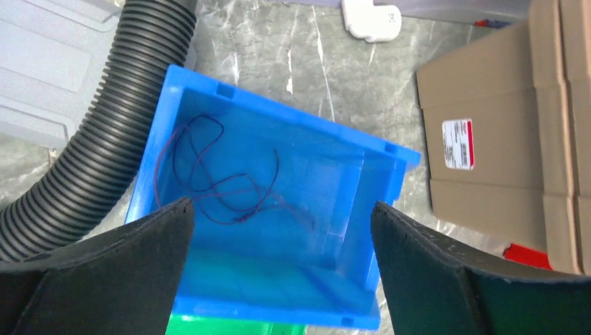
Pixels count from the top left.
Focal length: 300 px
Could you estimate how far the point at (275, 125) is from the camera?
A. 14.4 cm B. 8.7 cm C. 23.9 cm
C
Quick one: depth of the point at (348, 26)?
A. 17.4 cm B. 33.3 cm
B
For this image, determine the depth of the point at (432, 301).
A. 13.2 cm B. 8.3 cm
B
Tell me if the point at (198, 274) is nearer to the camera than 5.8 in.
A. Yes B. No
B
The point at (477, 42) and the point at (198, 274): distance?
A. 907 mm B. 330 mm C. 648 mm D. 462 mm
B
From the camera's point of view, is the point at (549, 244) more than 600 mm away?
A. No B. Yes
A
